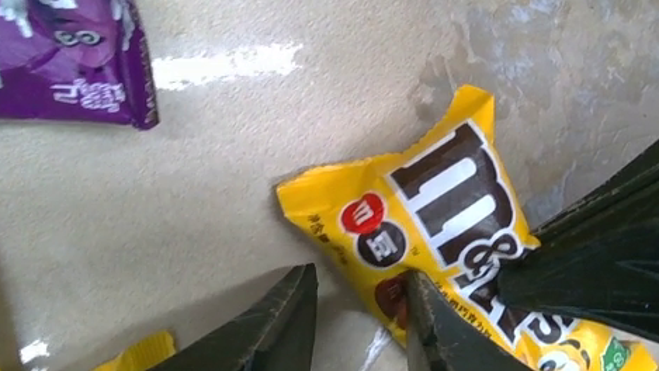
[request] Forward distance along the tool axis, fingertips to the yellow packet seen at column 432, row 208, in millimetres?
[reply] 10 millimetres
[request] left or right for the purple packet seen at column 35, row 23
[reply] Left
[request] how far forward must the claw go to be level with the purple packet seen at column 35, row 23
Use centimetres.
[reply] 1.5 centimetres
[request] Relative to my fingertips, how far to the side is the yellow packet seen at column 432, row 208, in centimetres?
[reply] Right by 1.9 centimetres
